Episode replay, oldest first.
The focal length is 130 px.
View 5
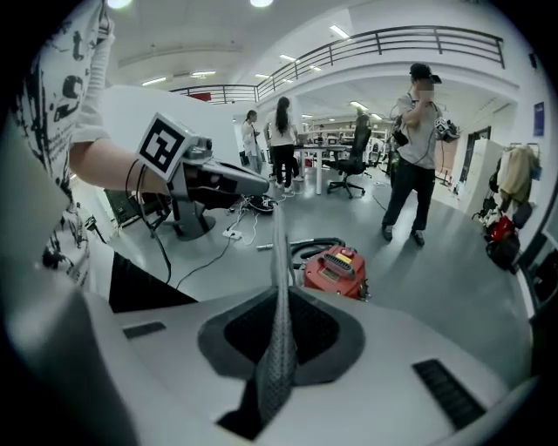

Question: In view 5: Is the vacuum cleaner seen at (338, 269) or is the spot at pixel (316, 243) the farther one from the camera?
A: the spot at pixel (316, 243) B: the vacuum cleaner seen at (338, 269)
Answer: A

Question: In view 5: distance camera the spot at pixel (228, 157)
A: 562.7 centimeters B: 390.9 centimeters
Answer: B

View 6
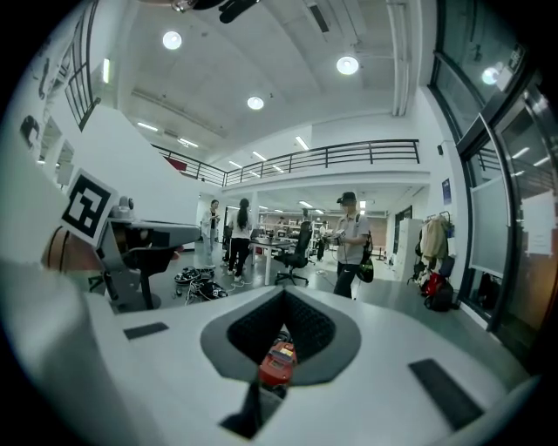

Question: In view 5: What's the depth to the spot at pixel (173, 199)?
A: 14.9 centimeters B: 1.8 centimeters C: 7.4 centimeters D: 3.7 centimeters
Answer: A

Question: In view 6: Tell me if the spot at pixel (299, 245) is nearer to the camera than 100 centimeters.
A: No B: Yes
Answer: A

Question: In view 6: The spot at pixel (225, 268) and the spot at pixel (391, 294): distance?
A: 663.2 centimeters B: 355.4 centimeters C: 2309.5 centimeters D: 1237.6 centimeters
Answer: B

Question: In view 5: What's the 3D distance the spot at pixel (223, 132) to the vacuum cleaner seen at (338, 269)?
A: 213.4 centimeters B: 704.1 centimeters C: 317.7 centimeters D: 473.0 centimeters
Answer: D

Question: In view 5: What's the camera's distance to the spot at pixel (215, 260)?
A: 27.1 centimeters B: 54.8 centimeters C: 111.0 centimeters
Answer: C

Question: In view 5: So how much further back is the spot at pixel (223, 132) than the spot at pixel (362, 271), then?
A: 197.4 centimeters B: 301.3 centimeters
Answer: B

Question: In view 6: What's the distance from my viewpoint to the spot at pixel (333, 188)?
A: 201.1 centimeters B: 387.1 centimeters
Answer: B

